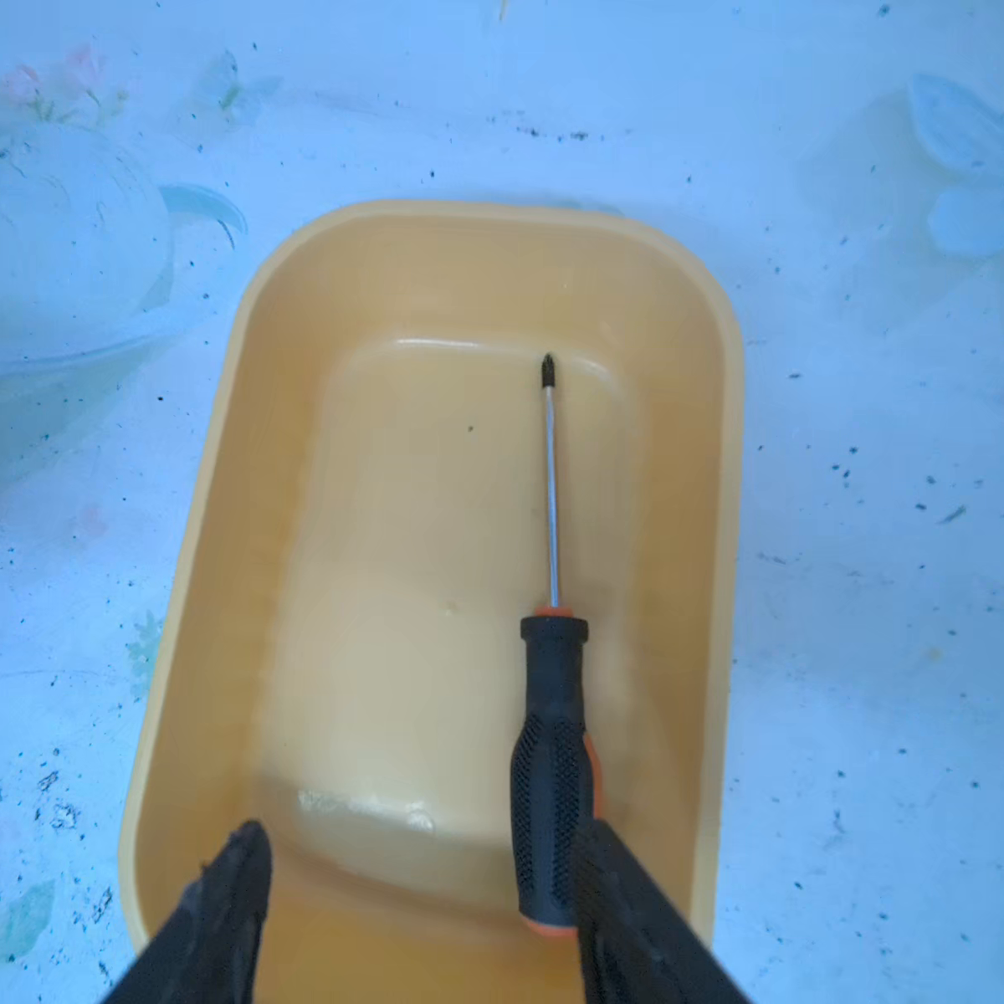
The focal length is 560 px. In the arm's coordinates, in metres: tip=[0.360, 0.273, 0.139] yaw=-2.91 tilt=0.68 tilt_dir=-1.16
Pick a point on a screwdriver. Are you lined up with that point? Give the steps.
Screwdriver: pixel (551, 755)
Going straight down, the gripper lands at: (465, 726)
Error right in the image ≈ 0.031 m
Error up in the image ≈ -0.006 m
Image right, in the arm's axes = (cos(yaw), sin(yaw)) = (cos(-2.91), sin(-2.91)) = (-0.973, -0.230)
Image up, in the arm's axes = (-sin(yaw), cos(yaw)) = (0.230, -0.973)
Move = error right * image right + error up * image up = 0.031 * (-0.973, -0.230) + (-0.006) * (0.230, -0.973) = (-0.032, -0.001) m
Target = tip + move = (0.360, 0.273) + (-0.032, -0.001) = (0.328, 0.272) m
Length of the move = sqrt((-0.032)^2 + (-0.001)^2) = 0.032 m
Lined up (within 0.02 m)? 0.032 >= 0.02, so no
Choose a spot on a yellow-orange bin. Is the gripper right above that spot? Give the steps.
Yellow-orange bin: pixel (192, 557)
Going straight down, the gripper lands at: (465, 726)
Error right in the image ≈ -0.084 m
Error up in the image ≈ 0.057 m
Image right, in the arm's axes = (cos(yaw), sin(yaw)) = (cos(-2.91), sin(-2.91)) = (-0.973, -0.230)
Image up, in the arm's axes = (-sin(yaw), cos(yaw)) = (0.230, -0.973)
Move = error right * image right + error up * image up = -0.084 * (-0.973, -0.230) + 0.057 * (0.230, -0.973) = (0.095, -0.036) m
Target = tip + move = (0.360, 0.273) + (0.095, -0.036) = (0.455, 0.237) m
Length of the move = sqrt(0.095^2 + (-0.036)^2) = 0.102 m
Lined up (within 0.02 m)? 0.102 >= 0.02, so no
